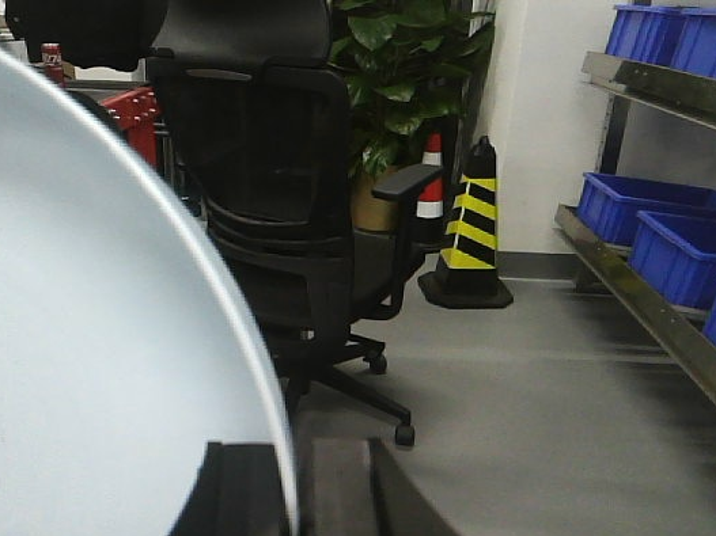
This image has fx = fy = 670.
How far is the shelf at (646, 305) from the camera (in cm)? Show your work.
Real size ≈ 9.4 cm
Endpoints: (633, 317), (658, 294)
Size in pixels = √((658 − 633)² + (317 − 294)²) = 34 px
Depth = focal length × real size ÷ size in pixels = 670 × 9.4 ÷ 34 = 185.2 cm
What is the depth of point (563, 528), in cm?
149.9
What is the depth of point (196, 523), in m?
0.088
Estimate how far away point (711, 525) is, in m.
1.514
